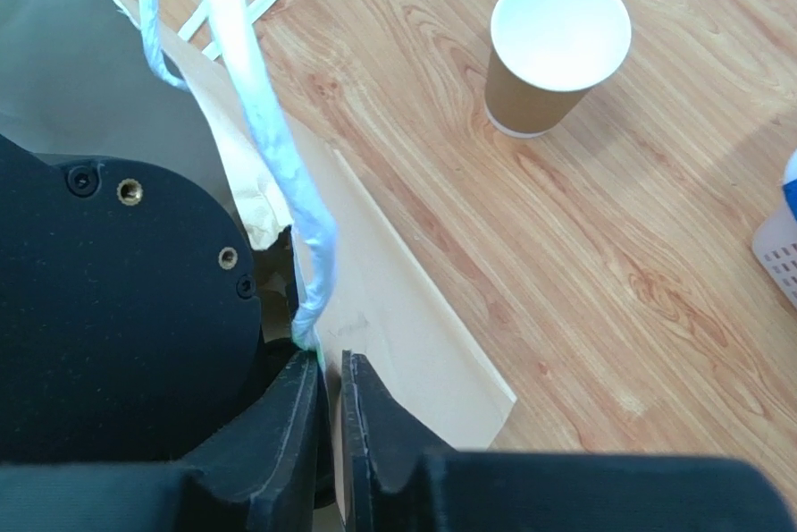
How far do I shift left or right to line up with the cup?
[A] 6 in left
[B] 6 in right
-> [B]
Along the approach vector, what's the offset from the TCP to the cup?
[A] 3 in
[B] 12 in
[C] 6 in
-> [B]
